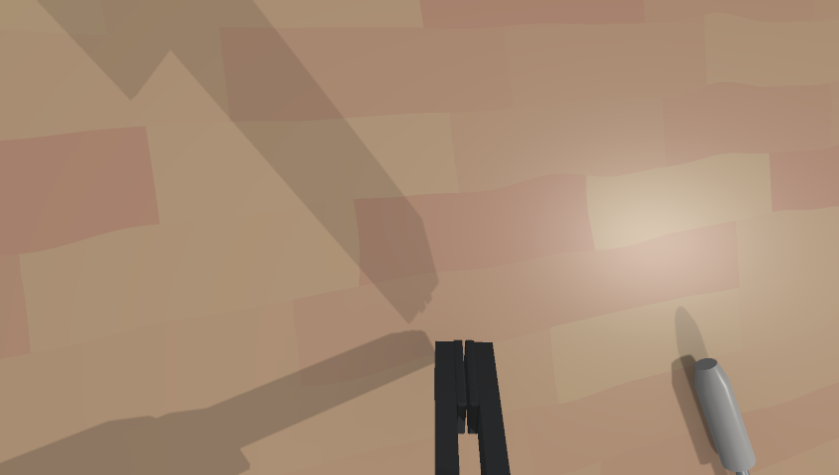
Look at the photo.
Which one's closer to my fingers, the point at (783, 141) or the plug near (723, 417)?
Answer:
the plug near (723, 417)
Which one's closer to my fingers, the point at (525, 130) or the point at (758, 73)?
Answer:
the point at (525, 130)
